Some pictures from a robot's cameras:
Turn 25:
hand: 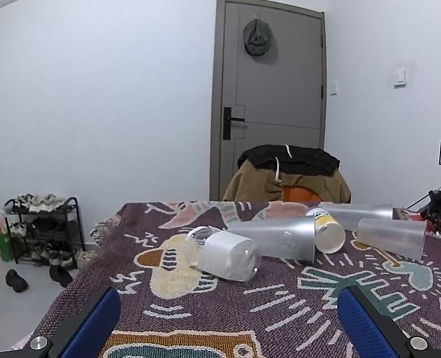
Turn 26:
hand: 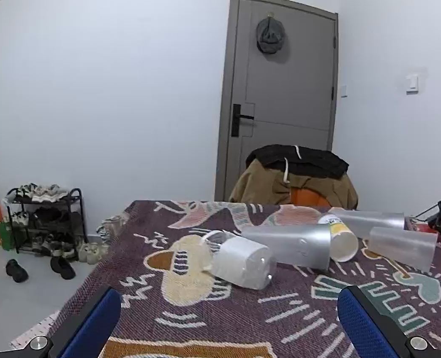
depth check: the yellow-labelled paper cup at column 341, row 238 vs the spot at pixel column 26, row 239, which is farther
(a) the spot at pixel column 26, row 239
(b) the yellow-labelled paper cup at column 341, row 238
a
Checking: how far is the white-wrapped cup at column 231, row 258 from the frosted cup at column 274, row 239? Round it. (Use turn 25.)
0.1 meters
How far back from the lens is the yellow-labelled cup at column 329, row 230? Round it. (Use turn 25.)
0.4 meters
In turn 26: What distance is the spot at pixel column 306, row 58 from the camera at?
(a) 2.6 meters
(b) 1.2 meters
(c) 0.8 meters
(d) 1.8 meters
d
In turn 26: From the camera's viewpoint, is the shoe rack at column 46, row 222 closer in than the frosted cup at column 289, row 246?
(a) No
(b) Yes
a
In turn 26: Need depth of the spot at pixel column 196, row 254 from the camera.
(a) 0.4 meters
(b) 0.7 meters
a
